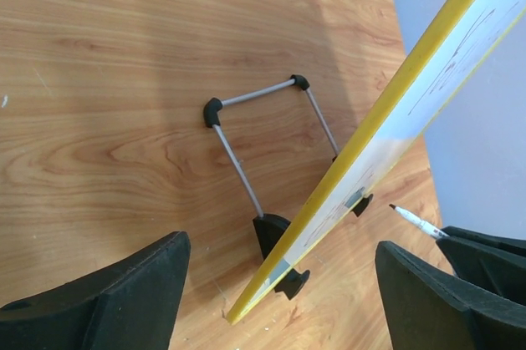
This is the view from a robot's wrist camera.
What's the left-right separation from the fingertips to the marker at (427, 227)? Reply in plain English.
The lateral shift required before the jaws line up with the marker at (427, 227) is 0.129 meters right.
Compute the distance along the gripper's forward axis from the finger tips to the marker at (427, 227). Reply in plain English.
The forward distance from the fingertips along the approach axis to the marker at (427, 227) is 0.107 meters.
